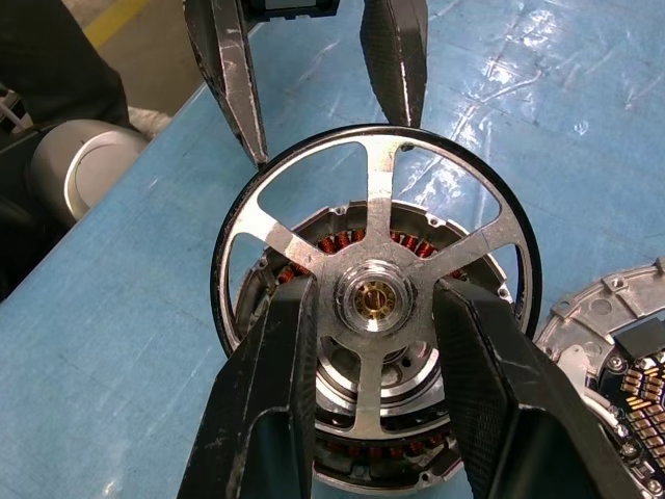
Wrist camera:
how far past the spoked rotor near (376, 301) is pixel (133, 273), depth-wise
About 76 millimetres.

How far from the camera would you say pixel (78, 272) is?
I'd estimate 173 millimetres.

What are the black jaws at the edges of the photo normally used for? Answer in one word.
Gripping

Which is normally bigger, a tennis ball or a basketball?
A basketball is normally bigger than a tennis ball.

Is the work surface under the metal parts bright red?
No, the work surface is blue.

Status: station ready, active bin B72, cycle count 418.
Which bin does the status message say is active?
The active bin is B72.

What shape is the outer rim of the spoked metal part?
The outer rim is a circle.

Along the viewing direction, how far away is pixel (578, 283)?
The depth is 177 millimetres.

